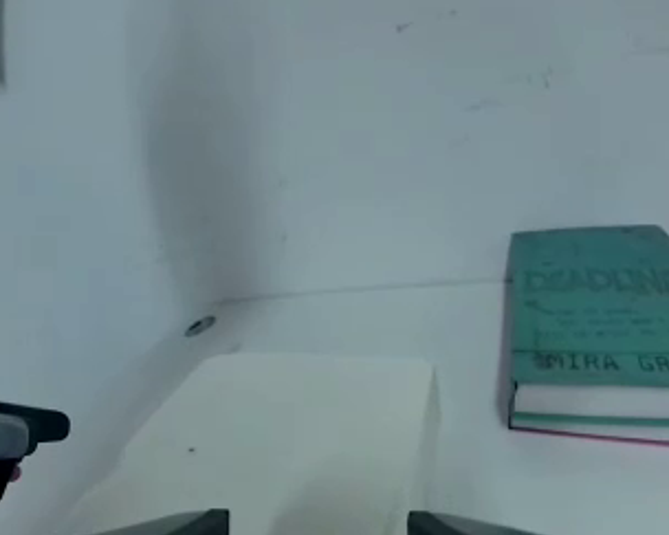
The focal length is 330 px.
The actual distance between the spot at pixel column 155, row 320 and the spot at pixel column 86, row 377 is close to 0.222 meters.
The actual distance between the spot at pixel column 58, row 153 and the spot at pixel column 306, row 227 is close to 0.643 meters.
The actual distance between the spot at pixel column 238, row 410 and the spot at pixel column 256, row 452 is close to 0.046 meters.
